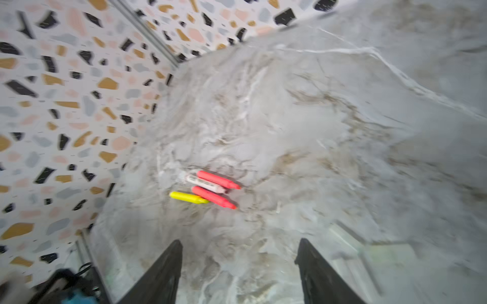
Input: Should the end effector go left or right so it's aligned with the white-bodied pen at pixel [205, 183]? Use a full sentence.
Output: From the hand's current position, the white-bodied pen at pixel [205, 183] is to the left.
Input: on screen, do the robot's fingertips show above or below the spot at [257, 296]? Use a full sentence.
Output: The robot's fingertips appear above the spot at [257, 296] in the image.
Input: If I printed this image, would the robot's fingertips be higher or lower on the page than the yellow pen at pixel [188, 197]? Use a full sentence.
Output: In the image, the robot's fingertips appear lower than the yellow pen at pixel [188, 197].
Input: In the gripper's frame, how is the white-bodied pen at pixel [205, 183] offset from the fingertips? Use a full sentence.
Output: In the gripper's own frame, the offset from the fingertips to the white-bodied pen at pixel [205, 183] is 6.7 centimeters to the left, 12.7 centimeters down and 22.5 centimeters forward.
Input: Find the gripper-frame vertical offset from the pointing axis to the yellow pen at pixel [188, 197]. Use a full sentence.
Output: In gripper coordinates, the vertical correction needed to align with the yellow pen at pixel [188, 197] is 16.2 centimeters down.
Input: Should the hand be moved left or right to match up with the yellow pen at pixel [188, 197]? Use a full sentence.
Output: Aligning the TCP with the yellow pen at pixel [188, 197] requires a shift to the left.
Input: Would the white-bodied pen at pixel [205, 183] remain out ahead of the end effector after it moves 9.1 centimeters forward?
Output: yes
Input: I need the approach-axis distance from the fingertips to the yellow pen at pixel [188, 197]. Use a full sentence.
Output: The gripper's remaining advance to be level with the yellow pen at pixel [188, 197] is 22.5 centimeters.
